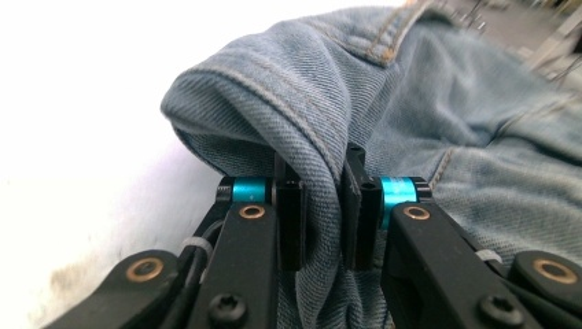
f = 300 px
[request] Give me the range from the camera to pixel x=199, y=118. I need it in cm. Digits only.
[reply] 8.3
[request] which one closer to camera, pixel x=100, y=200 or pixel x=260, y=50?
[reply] pixel x=260, y=50
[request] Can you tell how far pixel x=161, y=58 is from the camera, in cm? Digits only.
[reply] 18.8
